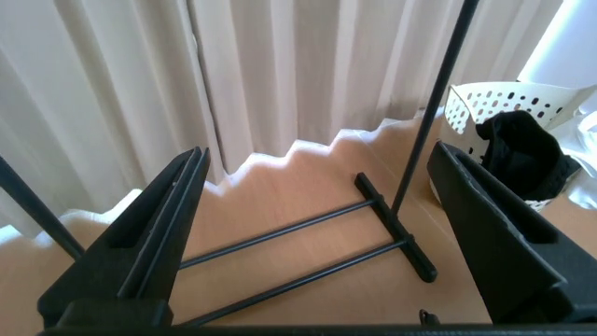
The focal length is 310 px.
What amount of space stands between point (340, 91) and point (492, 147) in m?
0.526

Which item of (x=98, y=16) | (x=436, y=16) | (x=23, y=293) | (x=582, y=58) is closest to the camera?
(x=98, y=16)

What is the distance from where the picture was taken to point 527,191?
0.651m

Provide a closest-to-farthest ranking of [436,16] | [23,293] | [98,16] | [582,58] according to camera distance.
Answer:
[98,16]
[23,293]
[436,16]
[582,58]

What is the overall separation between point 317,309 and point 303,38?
75.9 centimetres

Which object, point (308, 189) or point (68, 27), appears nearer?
point (68, 27)

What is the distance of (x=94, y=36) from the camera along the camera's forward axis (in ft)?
2.102

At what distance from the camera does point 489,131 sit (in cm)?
70.4

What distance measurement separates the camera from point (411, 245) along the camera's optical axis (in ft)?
2.878

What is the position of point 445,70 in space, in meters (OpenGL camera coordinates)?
(0.290, 0.187, -0.586)

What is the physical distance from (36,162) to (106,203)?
21.8cm

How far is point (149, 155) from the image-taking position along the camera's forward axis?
0.886 meters

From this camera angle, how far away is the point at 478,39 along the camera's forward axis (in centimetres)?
117.2

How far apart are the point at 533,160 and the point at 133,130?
0.980 m

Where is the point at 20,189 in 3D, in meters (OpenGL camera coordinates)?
(-0.389, -0.033, -0.428)

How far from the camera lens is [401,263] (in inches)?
34.27

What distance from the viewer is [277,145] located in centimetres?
108.4

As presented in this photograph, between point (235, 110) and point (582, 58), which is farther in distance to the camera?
point (582, 58)

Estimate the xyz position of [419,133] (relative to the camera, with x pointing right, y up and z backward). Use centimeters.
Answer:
(28.6, 7.7, -70.4)

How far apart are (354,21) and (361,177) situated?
508 mm

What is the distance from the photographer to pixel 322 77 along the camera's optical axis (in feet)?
3.247

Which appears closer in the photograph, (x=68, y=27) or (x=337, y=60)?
(x=68, y=27)

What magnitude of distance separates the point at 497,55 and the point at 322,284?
119.8 cm
